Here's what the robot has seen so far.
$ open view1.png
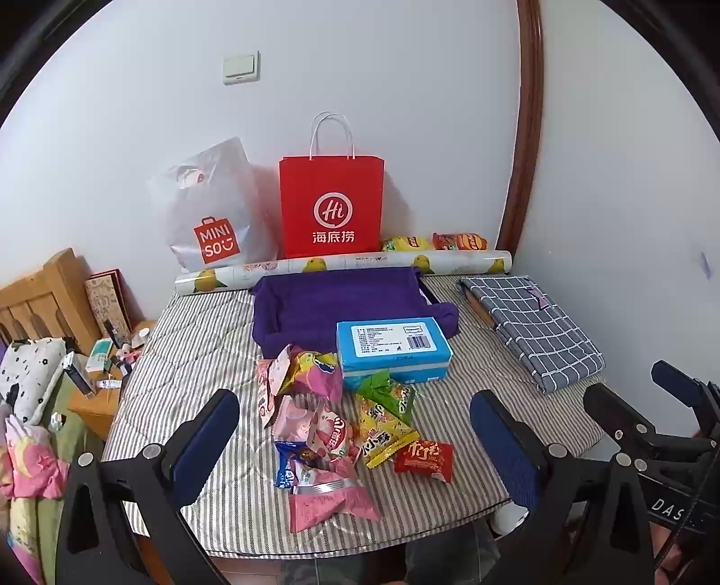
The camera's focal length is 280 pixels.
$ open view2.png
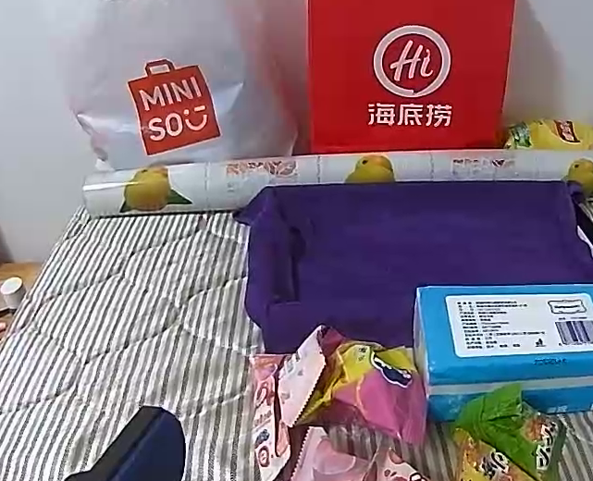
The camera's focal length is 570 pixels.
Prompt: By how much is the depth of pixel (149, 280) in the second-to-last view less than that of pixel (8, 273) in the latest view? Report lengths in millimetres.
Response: 198 millimetres.

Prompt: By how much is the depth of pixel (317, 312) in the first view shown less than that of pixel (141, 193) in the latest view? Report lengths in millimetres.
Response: 94 millimetres.

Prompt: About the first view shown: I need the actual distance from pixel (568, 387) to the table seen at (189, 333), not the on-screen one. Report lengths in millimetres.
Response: 713 millimetres.

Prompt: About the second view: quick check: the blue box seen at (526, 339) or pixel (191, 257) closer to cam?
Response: The blue box seen at (526, 339).

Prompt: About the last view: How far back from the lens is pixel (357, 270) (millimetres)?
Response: 530 millimetres.

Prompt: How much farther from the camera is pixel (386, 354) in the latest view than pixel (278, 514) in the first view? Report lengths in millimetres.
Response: 158 millimetres.

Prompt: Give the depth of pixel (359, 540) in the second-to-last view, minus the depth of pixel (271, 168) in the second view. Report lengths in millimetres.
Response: -399 millimetres.

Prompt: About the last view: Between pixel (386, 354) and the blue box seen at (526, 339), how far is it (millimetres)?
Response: 98 millimetres.

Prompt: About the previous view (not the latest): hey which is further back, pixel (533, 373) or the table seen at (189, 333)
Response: The table seen at (189, 333).

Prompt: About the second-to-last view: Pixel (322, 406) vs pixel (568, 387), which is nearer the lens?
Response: Pixel (322, 406).

